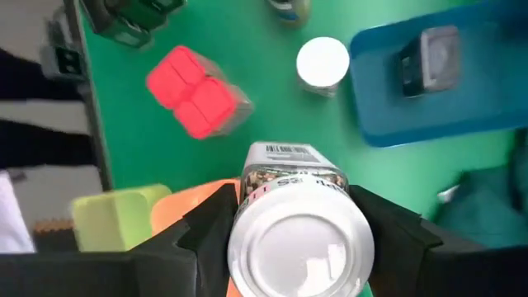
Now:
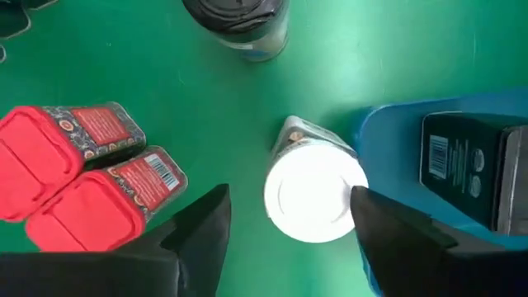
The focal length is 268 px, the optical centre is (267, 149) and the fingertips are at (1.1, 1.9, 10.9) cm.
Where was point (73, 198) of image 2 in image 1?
[202, 90]
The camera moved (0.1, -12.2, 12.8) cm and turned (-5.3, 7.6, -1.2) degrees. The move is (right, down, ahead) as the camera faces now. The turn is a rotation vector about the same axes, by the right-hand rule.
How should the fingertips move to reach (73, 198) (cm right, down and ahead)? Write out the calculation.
Same point in image 1: (202, 90)
Lens distortion: small
Corrected for the turn = (202, 90) rotated by (5.3, -7.6, 1.2) degrees = (162, 58)
Parallax in y = 58 − 198 = -140 px
Pixels from centre = 58 − 149 = -91 px
Depth = (focal length × move down − pixels from centre × move ahead) / parallax = (268 × (-12.2) − (-91) × 12.8) / (-140) = (-3269.6 − (-1164.8)) / (-140) = -2104.8 / (-140) = 15.0 cm
Right of the camera ≈ -11.0 cm
Down from the camera ≈ 2.8 cm
From the fingertips = (right, down, depth) − fingertips = (-11.0, 2.8, 15.0) − (1.1, 1.9, 10.9) = (-12.1, 0.9, 4.1) cm
Would the fingertips close on that exact spot? no
